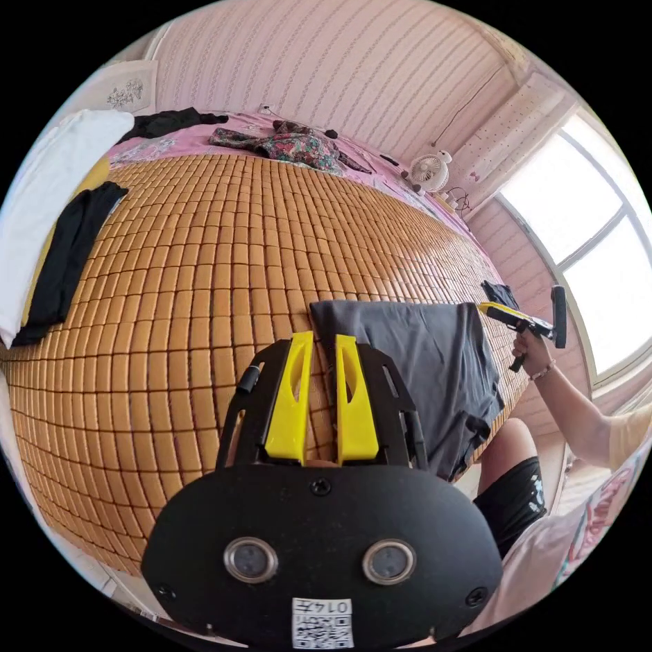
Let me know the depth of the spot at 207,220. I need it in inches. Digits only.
11.0
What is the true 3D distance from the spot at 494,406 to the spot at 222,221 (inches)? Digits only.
29.8
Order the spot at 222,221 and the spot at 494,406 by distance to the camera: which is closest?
spot at 222,221
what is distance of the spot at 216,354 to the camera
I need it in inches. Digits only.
7.9
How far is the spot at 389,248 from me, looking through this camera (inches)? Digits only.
18.6
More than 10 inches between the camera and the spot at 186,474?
no
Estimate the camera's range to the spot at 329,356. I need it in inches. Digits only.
10.1
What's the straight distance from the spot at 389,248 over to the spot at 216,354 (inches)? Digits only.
18.2
